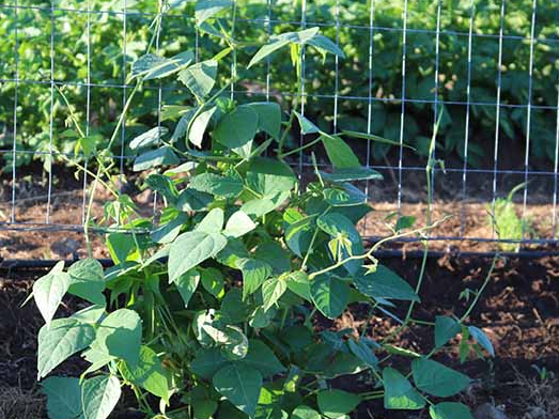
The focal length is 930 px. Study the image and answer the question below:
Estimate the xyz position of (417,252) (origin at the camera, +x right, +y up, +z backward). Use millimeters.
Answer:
(483, -152, -3315)

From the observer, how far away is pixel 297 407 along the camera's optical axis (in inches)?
89.5

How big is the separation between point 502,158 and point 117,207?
10.0 ft

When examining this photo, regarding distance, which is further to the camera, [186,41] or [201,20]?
[186,41]

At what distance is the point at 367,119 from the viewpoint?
445cm

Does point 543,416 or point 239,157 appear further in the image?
point 543,416

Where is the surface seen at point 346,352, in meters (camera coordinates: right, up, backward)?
(0.17, -0.35, -2.31)

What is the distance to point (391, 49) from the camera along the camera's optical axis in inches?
175

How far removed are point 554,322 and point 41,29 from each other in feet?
7.55

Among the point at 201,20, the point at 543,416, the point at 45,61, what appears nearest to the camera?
the point at 201,20

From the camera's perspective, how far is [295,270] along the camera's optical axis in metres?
2.12

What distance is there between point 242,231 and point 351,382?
1.03 metres

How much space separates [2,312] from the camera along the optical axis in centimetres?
284

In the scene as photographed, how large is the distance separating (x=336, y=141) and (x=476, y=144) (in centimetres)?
268

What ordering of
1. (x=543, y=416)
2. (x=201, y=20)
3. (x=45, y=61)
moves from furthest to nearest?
(x=45, y=61), (x=543, y=416), (x=201, y=20)

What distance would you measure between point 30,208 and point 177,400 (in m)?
1.34

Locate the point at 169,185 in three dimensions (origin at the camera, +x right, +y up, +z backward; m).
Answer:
(-0.26, 0.06, -2.18)

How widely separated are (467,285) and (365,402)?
0.68 m

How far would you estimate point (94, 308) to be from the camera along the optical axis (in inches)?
81.0

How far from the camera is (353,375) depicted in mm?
2923

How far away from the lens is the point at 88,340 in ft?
6.49

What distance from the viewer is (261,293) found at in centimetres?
214

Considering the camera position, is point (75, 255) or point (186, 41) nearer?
point (75, 255)
